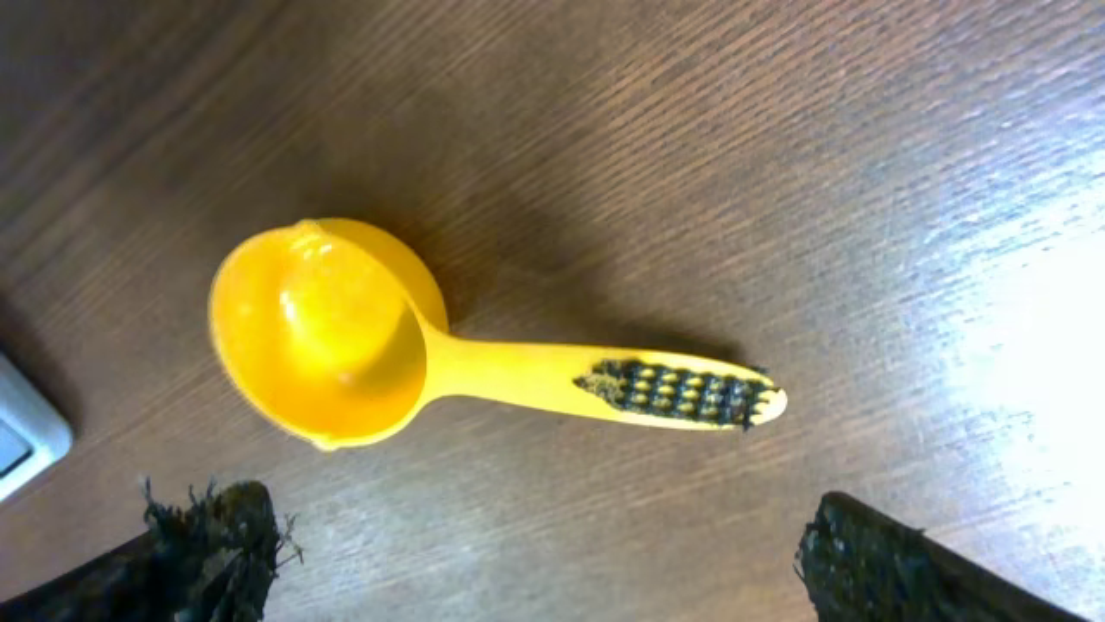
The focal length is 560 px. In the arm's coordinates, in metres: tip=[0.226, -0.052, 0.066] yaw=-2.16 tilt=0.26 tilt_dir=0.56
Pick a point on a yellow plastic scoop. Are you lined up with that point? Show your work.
Yellow plastic scoop: pixel (342, 355)
Where the gripper would land: (602, 371)
Gap right in the picture ≈ -0.082 m
Gap up in the picture ≈ -0.005 m (as if seen from straight overhead; perspective puts the point's pixel above the landing spot)
Picture right, in the arm's axes = (cos(yaw), sin(yaw)) = (cos(-2.16), sin(-2.16)) = (-0.556, -0.831)
Picture up, in the arm's axes = (-sin(yaw), cos(yaw)) = (0.831, -0.556)
Move = gap right × picture right + gap up × picture up = -0.082 × (-0.556, -0.831) + (-0.005) × (0.831, -0.556) = (0.041, 0.071) m
New position = tip + move = (0.226, -0.052) + (0.041, 0.071) = (0.267, 0.019) m
Length of the move = √(0.041² + 0.071²) = 0.082 m
Lined up (within 0.02 m)? 0.082 ≥ 0.02, so no
